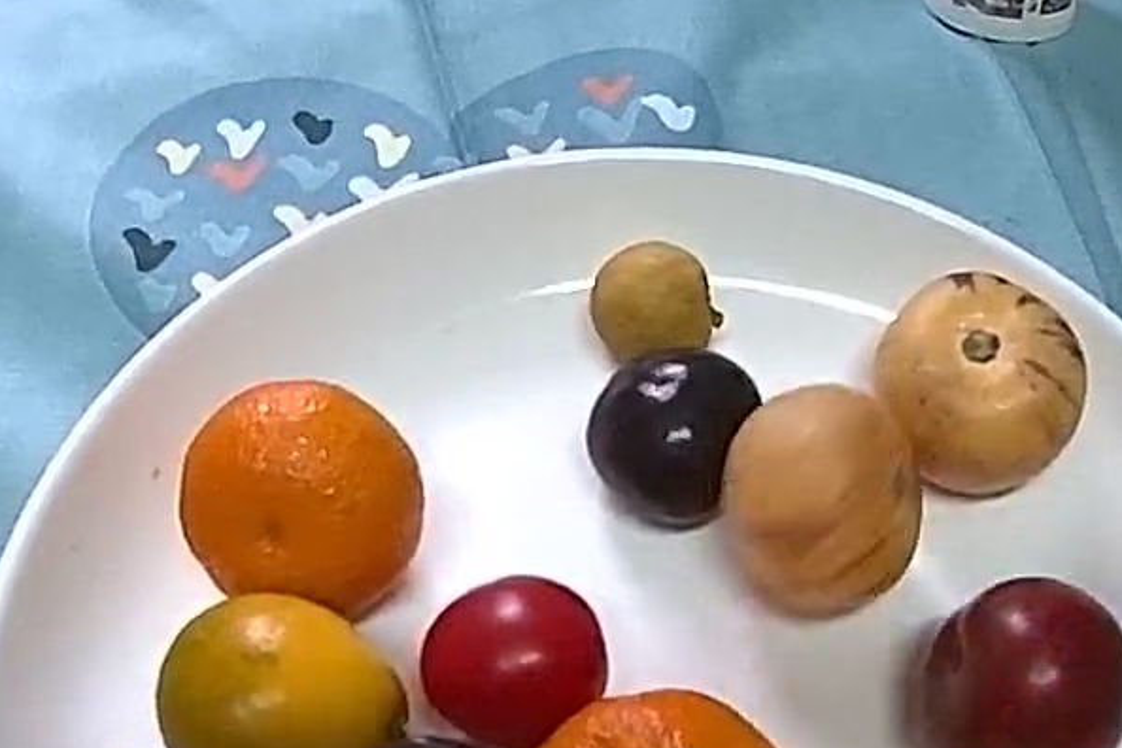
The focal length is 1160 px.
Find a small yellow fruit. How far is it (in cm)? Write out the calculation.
Location: (652, 297)
Endpoints: (590, 308), (708, 290)
Size in pixels = sqrt((708 - 590)^2 + (308 - 290)^2) = 119 px
True size ≈ 2.5 cm
Depth = focal length * true size / size in pixels = 1160 * 2.5 / 119 = 24.4 cm
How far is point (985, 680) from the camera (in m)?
0.17
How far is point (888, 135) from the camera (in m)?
0.29
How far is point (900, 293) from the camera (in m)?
0.24
